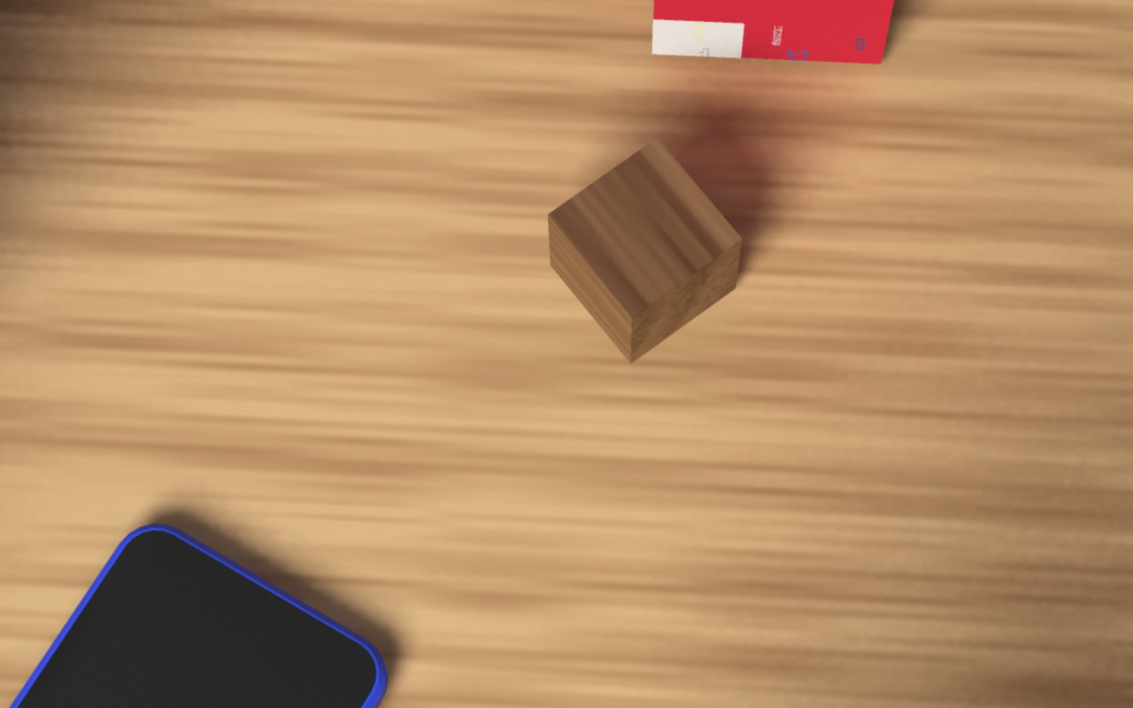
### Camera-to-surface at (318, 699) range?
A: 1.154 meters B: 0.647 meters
B

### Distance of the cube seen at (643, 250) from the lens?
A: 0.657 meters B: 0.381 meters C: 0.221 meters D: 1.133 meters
A

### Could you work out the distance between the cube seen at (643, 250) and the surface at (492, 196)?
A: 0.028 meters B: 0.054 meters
B

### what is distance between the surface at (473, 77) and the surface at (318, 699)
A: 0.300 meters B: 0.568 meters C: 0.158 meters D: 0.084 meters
C

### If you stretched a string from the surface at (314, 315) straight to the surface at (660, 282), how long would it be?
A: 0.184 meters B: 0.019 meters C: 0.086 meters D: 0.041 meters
C

